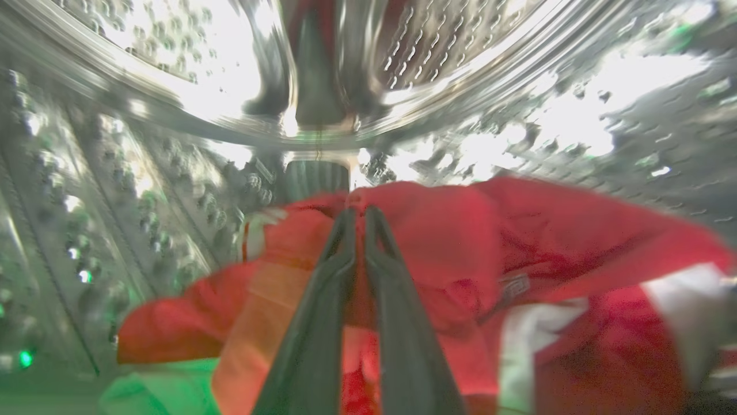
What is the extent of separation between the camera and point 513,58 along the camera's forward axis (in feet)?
0.89

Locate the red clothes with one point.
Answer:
[460,259]

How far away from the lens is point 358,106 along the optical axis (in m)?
0.32

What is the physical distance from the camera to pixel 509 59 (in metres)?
0.27

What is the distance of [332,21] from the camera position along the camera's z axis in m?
0.24

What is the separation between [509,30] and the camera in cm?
26.1

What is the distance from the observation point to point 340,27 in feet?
0.82
